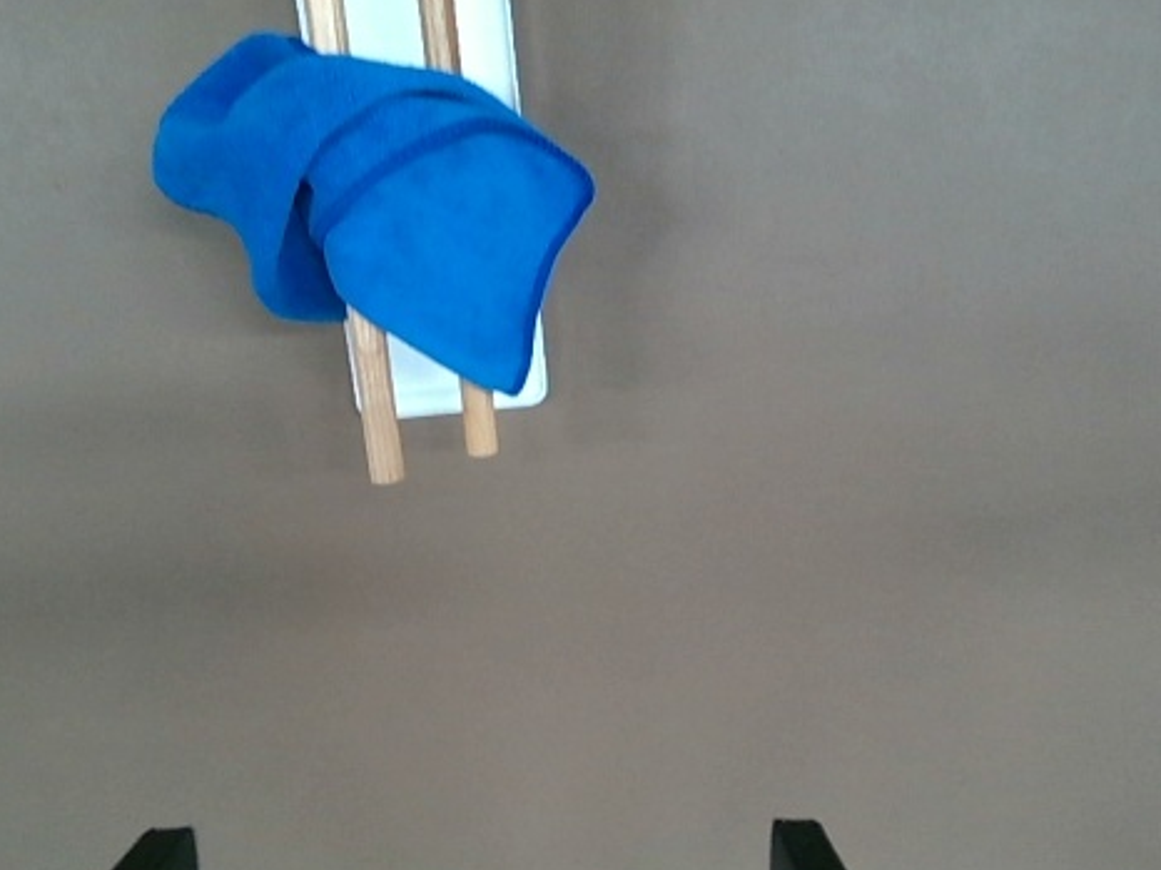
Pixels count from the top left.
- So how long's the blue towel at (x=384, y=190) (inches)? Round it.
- 7 in.
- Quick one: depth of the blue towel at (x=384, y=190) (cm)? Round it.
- 37 cm.
